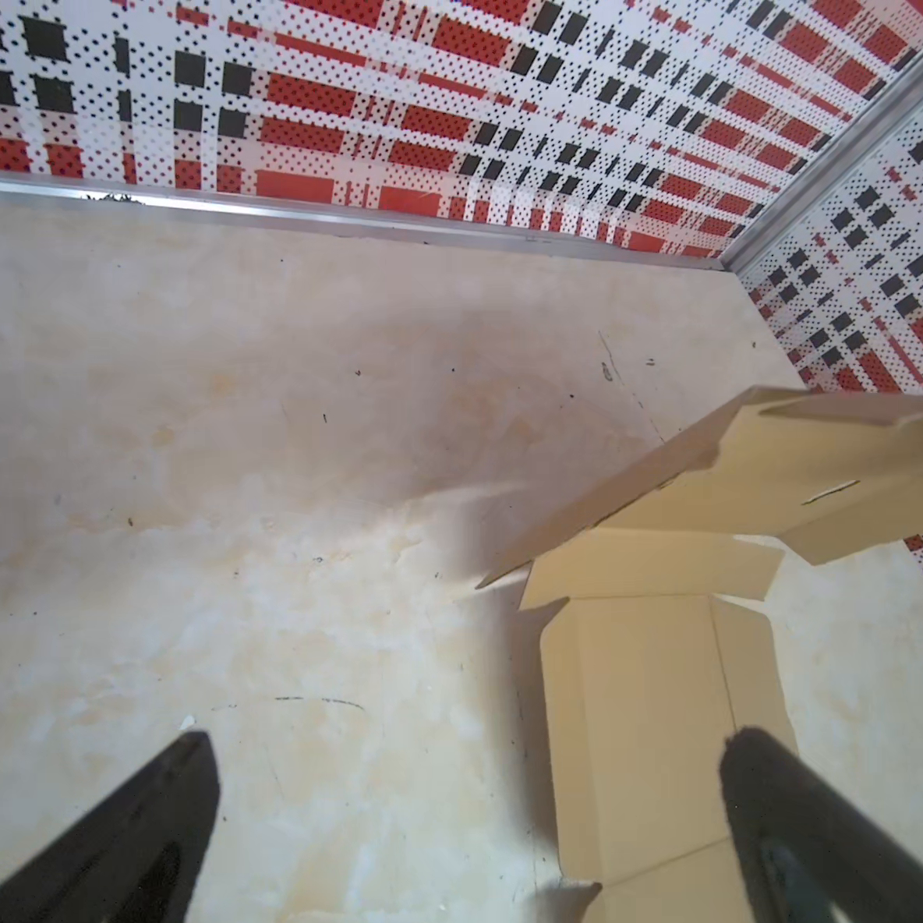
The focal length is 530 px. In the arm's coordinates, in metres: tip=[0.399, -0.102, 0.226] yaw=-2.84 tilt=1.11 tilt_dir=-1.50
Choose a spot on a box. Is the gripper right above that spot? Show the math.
Box: pixel (838, 472)
Spot straight below the gripper: (283, 818)
Error right in the picture ≈ 0.229 m
Error up in the picture ≈ 0.138 m
Picture right, in the arm's axes = (cos(yaw), sin(yaw)) = (cos(-2.84), sin(-2.84)) = (-0.955, -0.297)
Picture up, in the arm's axes = (-sin(yaw), cos(yaw)) = (0.297, -0.955)
Move = error right × picture right + error up × picture up = 0.229 × (-0.955, -0.297) + 0.138 × (0.297, -0.955) = (-0.178, -0.200) m
Target = tip + move = (0.399, -0.102) + (-0.178, -0.200) = (0.221, -0.302) m
Distance to move = √((-0.178)² + (-0.200)²) = 0.268 m
Lined up (within 0.02 m)? 0.268 ≥ 0.02, so no
